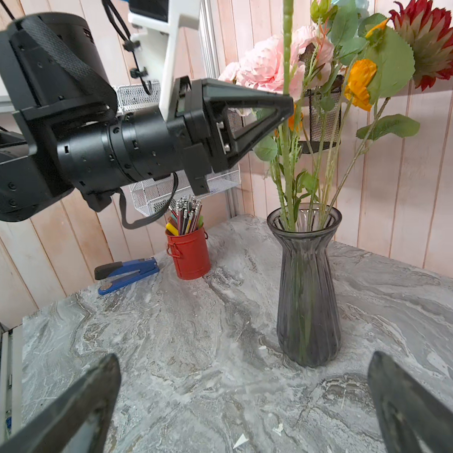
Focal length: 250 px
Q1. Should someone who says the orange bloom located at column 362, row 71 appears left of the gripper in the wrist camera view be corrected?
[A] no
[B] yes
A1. B

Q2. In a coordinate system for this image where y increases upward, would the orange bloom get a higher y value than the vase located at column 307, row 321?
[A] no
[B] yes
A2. B

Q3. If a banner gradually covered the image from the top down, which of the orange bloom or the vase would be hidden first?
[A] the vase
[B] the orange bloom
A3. B

